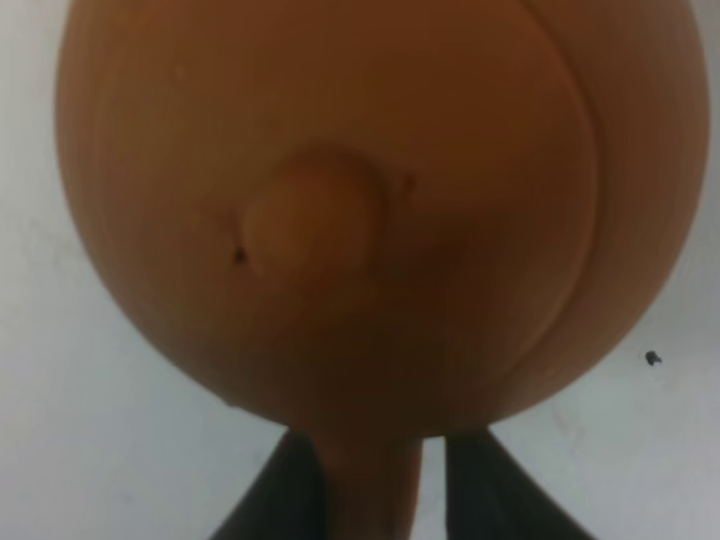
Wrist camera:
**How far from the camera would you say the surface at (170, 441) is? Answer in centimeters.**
17.5 centimeters.

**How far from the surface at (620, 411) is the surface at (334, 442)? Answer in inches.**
3.0 inches.

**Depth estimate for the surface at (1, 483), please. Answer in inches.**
7.3 inches.

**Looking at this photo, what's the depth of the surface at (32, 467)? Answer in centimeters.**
18.3 centimeters.

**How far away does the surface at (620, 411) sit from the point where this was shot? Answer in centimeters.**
16.0 centimeters.

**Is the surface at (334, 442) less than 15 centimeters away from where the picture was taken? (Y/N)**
Y.

